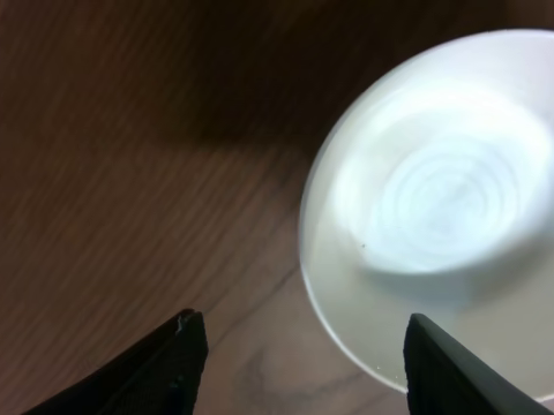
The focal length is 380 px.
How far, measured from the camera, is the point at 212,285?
0.176 meters

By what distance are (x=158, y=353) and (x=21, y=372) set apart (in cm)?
17.7

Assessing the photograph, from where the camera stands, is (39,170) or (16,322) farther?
(16,322)

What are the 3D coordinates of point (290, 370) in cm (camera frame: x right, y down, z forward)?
(0.7, 7.9, 18.2)

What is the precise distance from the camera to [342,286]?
0.141m

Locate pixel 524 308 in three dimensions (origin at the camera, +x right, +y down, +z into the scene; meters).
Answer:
(0.101, 0.041, 0.146)

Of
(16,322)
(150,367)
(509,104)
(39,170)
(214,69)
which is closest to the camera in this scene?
(150,367)

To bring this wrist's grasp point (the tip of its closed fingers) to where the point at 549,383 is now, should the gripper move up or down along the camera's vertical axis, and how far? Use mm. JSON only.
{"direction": "down", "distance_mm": 28}

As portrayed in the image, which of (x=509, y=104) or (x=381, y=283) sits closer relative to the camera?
(x=509, y=104)

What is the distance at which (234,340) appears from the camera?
182mm

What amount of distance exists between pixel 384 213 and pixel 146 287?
11.6 centimetres

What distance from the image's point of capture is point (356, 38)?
0.471ft

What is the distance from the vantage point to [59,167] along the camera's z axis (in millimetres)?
173

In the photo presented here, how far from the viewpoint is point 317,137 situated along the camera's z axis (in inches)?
6.08

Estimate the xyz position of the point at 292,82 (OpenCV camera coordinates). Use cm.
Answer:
(0.7, -5.0, 15.0)

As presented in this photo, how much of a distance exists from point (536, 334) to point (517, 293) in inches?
0.68

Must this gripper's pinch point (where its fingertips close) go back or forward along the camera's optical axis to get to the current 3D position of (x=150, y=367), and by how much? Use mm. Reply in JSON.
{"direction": "back", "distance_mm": 24}

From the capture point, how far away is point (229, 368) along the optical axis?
186 mm

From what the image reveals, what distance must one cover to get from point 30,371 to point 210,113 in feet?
0.544

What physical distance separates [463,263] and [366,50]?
97 millimetres

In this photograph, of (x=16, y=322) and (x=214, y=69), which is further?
(x=16, y=322)

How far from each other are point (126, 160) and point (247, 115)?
2.27 inches

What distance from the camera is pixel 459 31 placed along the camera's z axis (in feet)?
0.452

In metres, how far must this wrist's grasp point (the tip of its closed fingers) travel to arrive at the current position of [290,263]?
0.075

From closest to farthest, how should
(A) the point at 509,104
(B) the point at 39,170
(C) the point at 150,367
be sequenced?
1. (C) the point at 150,367
2. (A) the point at 509,104
3. (B) the point at 39,170

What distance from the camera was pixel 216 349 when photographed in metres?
0.184

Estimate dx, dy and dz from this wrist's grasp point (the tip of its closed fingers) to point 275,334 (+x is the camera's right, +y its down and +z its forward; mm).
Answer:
(-6, 26, 83)
